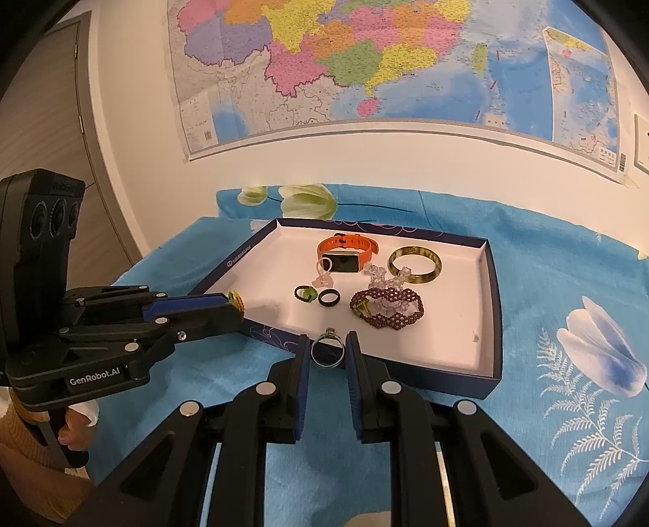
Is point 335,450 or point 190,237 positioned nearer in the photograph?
point 335,450

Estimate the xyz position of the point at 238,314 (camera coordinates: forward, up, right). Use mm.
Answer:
(144, -21, -53)

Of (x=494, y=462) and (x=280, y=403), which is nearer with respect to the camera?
(x=494, y=462)

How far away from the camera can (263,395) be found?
7.5 centimetres

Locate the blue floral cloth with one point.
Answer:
(568, 405)

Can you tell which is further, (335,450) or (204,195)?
(204,195)

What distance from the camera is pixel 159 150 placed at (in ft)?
1.925

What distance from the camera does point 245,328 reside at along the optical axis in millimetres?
217

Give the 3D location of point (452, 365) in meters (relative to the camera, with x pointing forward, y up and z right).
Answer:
(0.172, -0.068, 0.101)

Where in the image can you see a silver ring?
(327, 350)

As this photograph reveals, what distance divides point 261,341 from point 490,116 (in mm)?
395

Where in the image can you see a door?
(48, 134)

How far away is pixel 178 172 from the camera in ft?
1.984

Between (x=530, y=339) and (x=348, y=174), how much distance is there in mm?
356

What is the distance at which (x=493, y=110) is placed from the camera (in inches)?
8.54

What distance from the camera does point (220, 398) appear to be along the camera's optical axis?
0.178 meters

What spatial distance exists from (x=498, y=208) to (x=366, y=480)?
36.3 centimetres

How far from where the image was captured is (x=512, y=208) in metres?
0.277

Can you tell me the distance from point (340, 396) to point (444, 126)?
35.3 cm

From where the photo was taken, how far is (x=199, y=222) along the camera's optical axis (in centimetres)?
50.0
